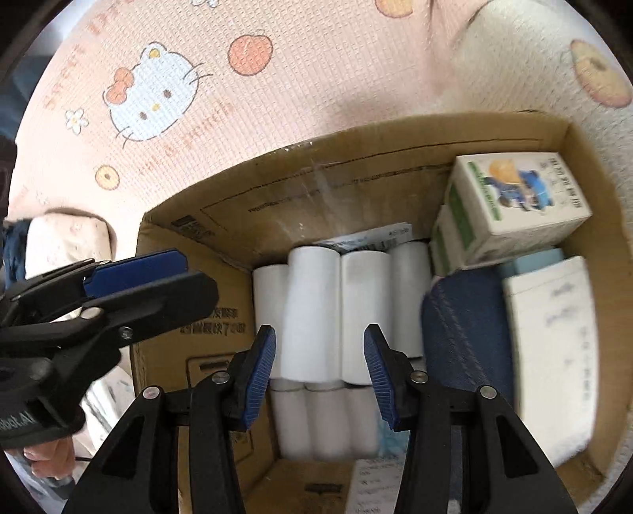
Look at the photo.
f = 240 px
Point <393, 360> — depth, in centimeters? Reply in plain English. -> The depth of point <393, 360> is 8.5cm.
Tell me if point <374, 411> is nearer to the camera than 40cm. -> yes
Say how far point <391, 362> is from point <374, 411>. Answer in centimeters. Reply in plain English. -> The Euclidean distance from point <391, 362> to point <374, 411> measures 16.7cm.
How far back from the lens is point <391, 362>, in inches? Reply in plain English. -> The distance from the camera to point <391, 362> is 3.3in.
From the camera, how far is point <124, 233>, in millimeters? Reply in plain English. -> The depth of point <124, 233> is 405mm.
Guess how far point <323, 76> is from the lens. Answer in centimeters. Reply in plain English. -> Point <323, 76> appears at a camera distance of 25.5cm.
